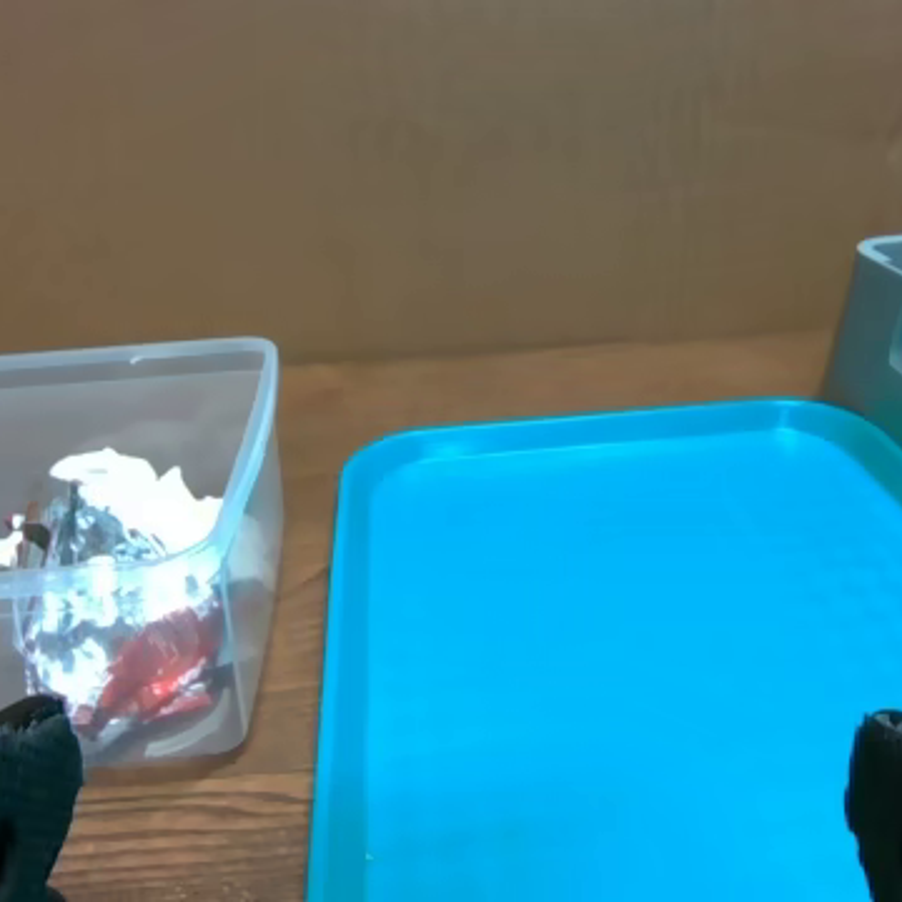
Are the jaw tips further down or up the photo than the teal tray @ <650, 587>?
Down.
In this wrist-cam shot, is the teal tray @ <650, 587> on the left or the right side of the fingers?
Right.
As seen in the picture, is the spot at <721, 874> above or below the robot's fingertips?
Below.
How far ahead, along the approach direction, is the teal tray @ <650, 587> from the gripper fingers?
Approximately 23.4 centimeters.
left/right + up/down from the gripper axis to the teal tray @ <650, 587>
Right by 8.3 centimeters and down by 14.5 centimeters.
